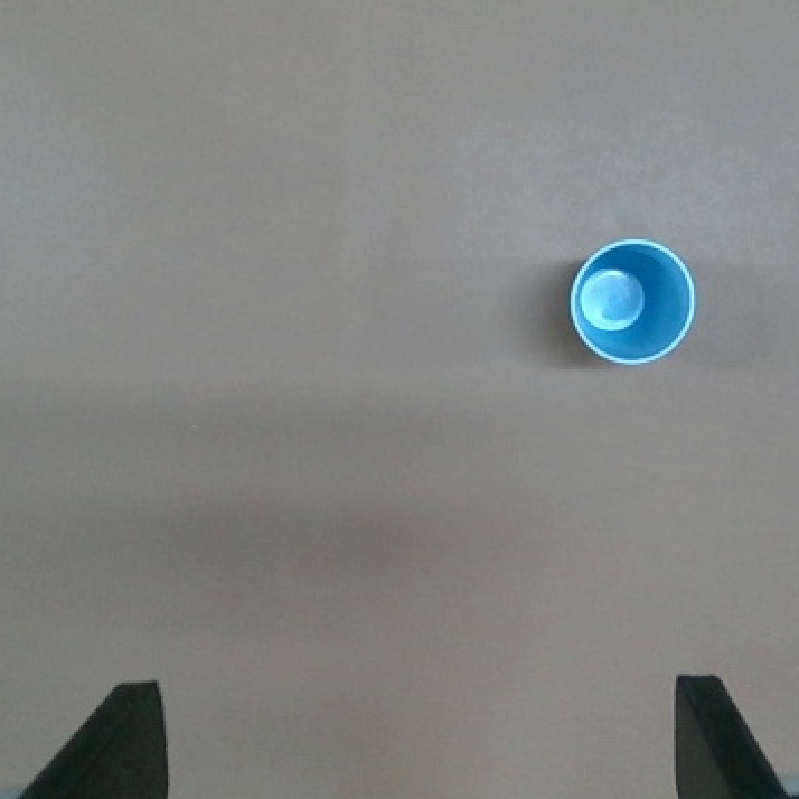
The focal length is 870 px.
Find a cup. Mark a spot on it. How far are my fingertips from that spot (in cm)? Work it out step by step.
Where the fingertips would meet: at (420, 692), depth ≈ 16.4 cm
Cup: at (634, 294), depth ≈ 63.9 cm
Ahead = object depth - fingertip depth = 63.9 - 16.4 = 47.5 cm
Right of the fingertips ≈ 12.6 cm
Down from the fingertips ≈ -12.1 cm
Distance = √(ahead² + right² + down²) = √(47.5² + 12.6² + (-12.1)²) = 50.6 cm
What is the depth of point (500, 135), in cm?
64.4
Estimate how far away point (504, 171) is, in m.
0.646
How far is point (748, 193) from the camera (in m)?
0.642
